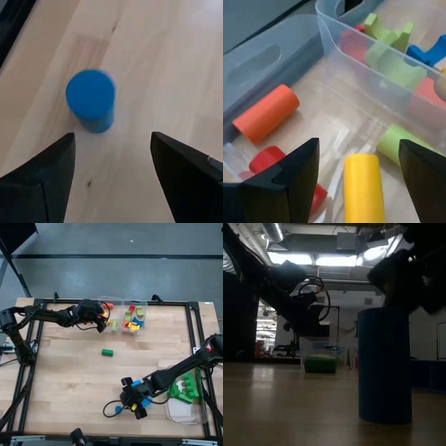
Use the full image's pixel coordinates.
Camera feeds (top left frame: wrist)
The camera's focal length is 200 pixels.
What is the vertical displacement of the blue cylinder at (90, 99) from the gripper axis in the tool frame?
Up: 2.0 cm
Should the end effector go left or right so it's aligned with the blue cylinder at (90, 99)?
Left
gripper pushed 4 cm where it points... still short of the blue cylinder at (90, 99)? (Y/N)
N
